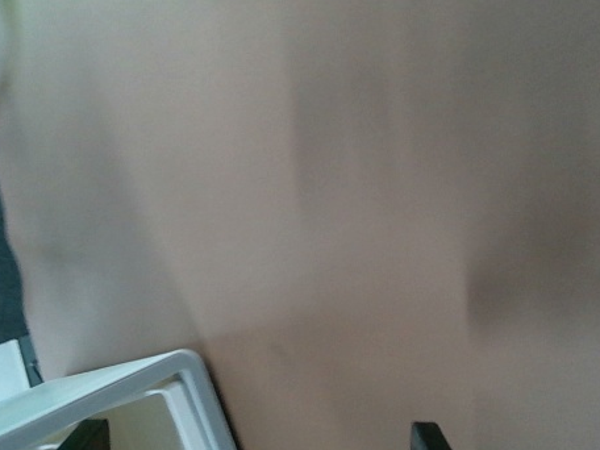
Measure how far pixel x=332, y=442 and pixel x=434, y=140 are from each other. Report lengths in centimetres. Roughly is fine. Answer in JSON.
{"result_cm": 16}
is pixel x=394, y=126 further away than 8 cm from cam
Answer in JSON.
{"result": true}
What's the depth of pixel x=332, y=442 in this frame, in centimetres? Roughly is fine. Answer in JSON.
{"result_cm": 25}
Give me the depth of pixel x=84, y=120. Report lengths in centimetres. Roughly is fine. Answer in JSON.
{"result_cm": 37}
